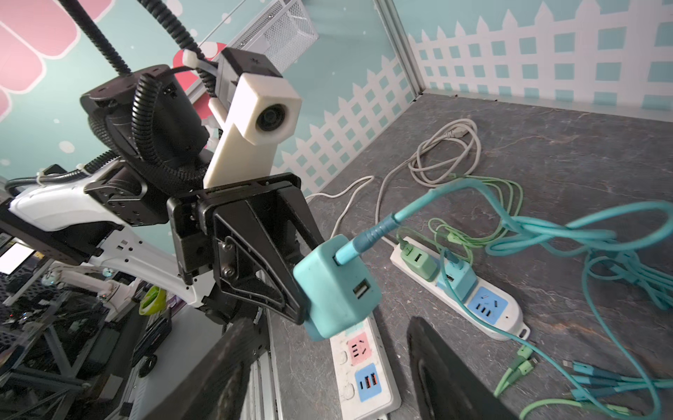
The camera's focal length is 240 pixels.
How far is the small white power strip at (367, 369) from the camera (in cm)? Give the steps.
Actual size ~ 8.2 cm
Edges: (336, 380), (389, 362)
Size in the image = sqrt((389 - 336)**2 + (380 - 362)**2) = 56 px
Depth = focal length * actual size / size in the image = 240 * 8.2 / 56 = 35.1 cm
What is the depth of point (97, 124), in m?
0.168
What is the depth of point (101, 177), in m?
0.228
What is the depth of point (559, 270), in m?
0.296
